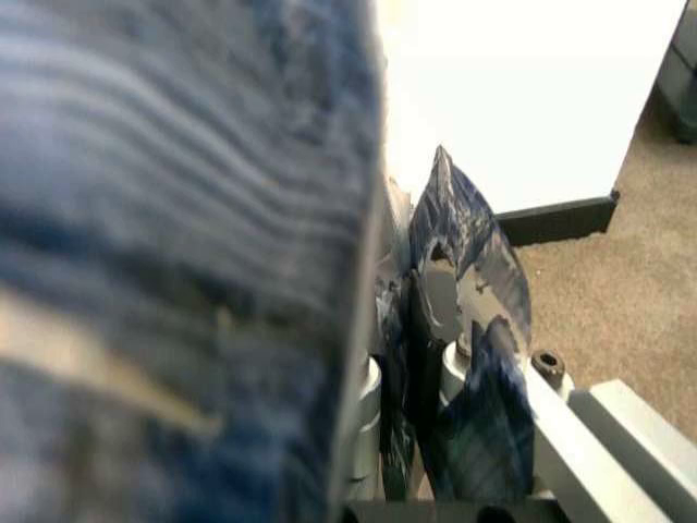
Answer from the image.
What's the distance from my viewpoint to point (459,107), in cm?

around 42.5 centimetres

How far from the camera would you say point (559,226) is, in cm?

around 53.4 centimetres

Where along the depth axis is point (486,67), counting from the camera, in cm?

around 40.4 centimetres

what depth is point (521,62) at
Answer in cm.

around 40.5 centimetres

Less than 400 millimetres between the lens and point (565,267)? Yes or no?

no

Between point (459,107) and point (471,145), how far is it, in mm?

around 47 millimetres

